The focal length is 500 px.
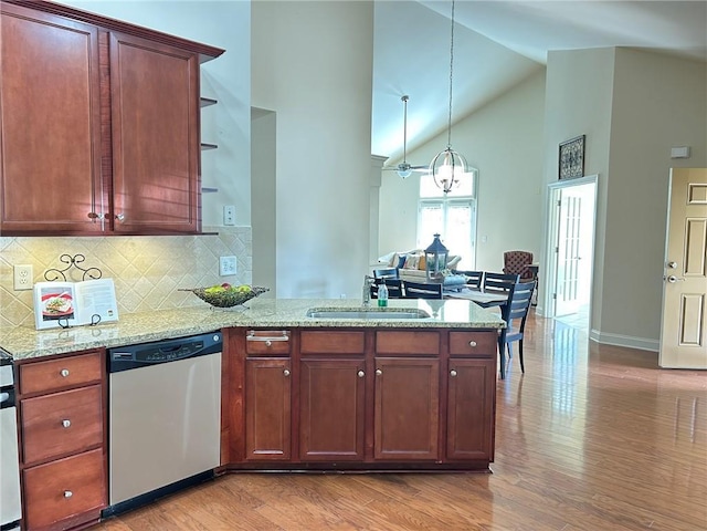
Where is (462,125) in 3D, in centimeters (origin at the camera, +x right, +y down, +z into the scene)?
(246, -315, 1131)

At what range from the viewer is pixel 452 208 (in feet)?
38.5

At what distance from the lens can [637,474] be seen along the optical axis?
282cm

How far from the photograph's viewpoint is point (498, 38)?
7.58 metres

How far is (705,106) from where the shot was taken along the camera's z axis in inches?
209

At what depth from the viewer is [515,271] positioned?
32.1 ft

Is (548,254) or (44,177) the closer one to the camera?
(44,177)

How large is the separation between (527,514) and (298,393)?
50.1 inches

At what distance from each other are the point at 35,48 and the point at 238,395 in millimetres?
1893

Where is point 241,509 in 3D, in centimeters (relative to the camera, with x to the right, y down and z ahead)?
(-54, 118, 243)

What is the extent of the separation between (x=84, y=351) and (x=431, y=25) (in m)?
6.89

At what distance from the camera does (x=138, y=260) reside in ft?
9.28

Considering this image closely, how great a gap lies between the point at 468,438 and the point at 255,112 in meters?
3.27

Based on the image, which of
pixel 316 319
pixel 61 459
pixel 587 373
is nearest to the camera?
pixel 61 459

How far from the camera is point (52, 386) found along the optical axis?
81.4 inches

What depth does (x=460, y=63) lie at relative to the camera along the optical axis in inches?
342

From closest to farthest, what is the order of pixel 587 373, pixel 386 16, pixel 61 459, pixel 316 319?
pixel 61 459
pixel 316 319
pixel 587 373
pixel 386 16

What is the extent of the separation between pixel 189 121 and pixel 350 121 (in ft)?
8.80

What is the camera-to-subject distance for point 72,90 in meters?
2.30

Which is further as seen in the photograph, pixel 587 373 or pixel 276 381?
pixel 587 373

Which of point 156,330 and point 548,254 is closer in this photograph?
point 156,330

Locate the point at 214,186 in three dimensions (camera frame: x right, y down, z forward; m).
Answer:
(-0.88, -0.50, 3.20)

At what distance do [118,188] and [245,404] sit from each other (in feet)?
4.23
